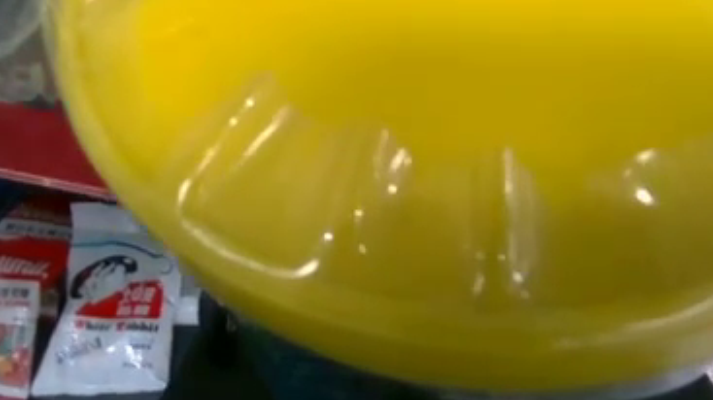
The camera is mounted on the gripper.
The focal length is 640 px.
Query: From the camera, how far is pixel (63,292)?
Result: Approximately 69.2cm.
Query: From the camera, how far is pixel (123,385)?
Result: Approximately 65.0cm.
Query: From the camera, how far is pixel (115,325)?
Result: Approximately 66.9cm.
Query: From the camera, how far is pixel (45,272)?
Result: Approximately 69.0cm.
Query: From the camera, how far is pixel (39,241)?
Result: Approximately 72.5cm.
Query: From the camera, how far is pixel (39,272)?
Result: Approximately 68.7cm.
